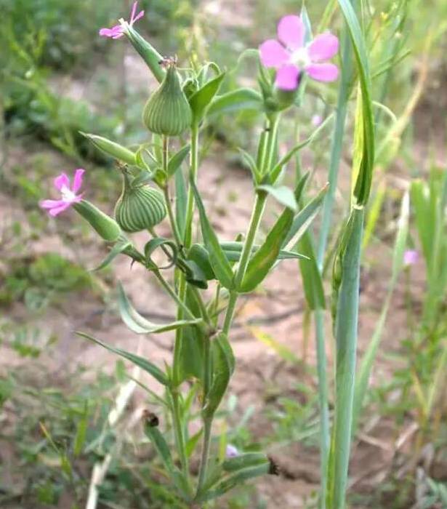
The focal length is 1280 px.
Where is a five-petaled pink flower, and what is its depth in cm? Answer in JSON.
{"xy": [299, 54], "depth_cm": 35.2}
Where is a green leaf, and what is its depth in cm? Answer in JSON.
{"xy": [213, 246], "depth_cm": 39.2}
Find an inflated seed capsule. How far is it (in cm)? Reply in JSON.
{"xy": [168, 106], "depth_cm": 36.8}
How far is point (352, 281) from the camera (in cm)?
42.5
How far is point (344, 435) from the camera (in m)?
0.439
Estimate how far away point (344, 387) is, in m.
0.438
